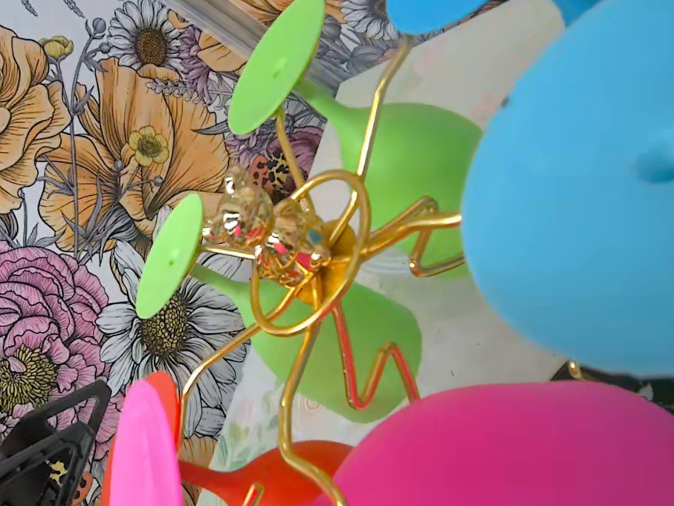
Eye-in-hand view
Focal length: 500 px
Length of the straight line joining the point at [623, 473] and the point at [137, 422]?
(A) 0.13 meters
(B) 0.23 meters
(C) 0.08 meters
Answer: A
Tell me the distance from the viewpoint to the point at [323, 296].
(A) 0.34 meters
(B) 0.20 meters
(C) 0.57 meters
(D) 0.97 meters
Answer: B
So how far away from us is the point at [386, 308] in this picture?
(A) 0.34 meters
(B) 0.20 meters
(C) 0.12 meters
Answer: A
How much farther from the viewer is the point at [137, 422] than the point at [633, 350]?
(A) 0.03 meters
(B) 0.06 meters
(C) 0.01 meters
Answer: A
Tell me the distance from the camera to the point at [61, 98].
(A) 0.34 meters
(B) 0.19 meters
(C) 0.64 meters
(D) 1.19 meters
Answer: C
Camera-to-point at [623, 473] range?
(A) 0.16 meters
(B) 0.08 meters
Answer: A
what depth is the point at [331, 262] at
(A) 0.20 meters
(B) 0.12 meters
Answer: A
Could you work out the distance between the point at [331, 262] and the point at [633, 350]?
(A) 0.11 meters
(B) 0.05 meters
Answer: A
